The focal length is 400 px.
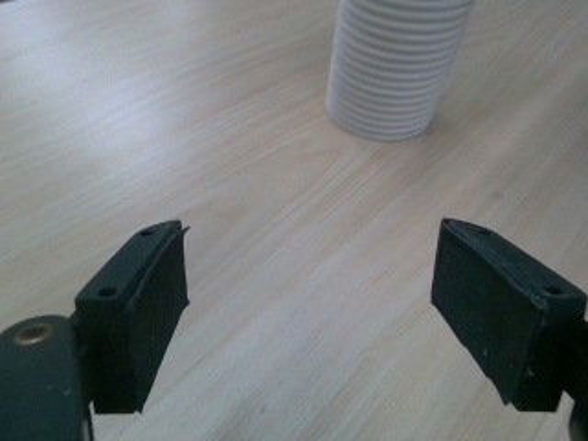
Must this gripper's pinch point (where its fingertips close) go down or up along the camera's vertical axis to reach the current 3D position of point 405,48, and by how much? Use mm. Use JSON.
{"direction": "up", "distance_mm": 100}

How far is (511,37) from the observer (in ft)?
1.233

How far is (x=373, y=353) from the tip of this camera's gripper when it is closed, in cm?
7.9

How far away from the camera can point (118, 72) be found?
0.297 m

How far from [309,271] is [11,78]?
27.0 cm

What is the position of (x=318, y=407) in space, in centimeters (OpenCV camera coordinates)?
(0.9, 7.2, 15.4)

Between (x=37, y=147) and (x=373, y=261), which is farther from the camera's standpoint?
(x=37, y=147)

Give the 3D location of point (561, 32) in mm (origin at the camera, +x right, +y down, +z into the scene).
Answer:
(253, -179, 391)

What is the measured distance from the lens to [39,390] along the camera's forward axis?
0.050 meters

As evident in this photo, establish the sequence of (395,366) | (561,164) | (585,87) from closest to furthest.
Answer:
(395,366)
(561,164)
(585,87)

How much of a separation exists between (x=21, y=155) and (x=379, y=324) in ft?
0.742

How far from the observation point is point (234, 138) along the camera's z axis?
254mm

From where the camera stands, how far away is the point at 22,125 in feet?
0.817

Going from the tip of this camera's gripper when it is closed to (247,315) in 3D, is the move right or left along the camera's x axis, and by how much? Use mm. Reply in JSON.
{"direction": "left", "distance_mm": 24}

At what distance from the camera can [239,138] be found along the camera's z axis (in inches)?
9.99

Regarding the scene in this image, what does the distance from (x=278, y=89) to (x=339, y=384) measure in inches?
8.40

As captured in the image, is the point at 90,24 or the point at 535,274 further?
the point at 90,24

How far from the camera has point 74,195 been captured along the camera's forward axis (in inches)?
8.40

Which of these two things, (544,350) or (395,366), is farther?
(395,366)

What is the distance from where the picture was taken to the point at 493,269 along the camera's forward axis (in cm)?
7.9

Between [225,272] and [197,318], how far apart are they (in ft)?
0.085

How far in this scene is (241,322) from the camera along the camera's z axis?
173 mm

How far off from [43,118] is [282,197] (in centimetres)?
17.2

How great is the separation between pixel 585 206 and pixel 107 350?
0.857ft

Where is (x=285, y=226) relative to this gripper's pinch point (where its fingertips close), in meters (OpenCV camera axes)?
(-0.008, -0.004, 0.096)

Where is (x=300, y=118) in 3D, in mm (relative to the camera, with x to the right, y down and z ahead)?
(4, -69, 272)

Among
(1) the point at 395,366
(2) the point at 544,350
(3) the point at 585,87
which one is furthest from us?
(3) the point at 585,87
